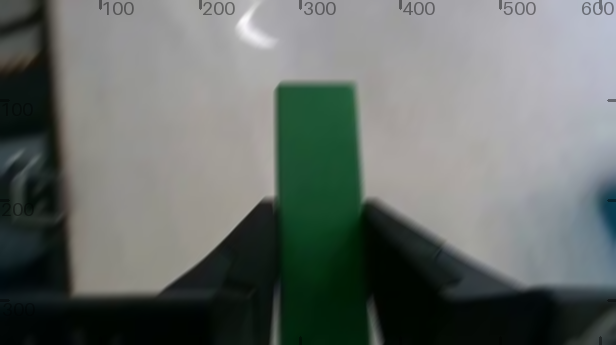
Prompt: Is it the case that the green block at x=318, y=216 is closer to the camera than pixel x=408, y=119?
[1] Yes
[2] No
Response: [1]

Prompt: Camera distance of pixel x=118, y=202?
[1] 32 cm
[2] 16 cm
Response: [1]

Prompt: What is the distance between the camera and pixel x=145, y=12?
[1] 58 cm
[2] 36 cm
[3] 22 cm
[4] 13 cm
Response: [2]

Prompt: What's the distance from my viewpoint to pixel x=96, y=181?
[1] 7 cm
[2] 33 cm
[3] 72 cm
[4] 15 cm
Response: [2]

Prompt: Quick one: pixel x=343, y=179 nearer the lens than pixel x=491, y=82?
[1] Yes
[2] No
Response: [1]

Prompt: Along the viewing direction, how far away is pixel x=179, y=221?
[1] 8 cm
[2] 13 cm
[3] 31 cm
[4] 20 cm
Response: [3]

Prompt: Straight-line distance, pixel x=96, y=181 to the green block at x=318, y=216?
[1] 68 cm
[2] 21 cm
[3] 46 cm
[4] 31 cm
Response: [4]

